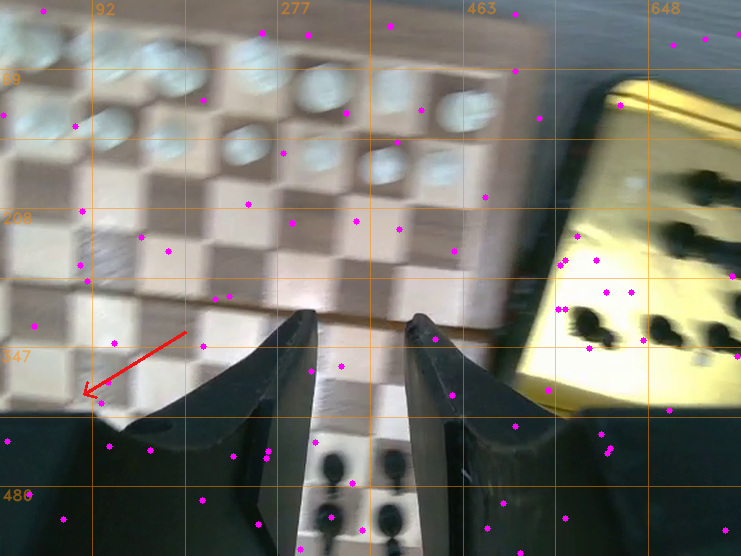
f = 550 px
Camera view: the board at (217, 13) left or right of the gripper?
left
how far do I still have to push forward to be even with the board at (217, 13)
6.1 inches
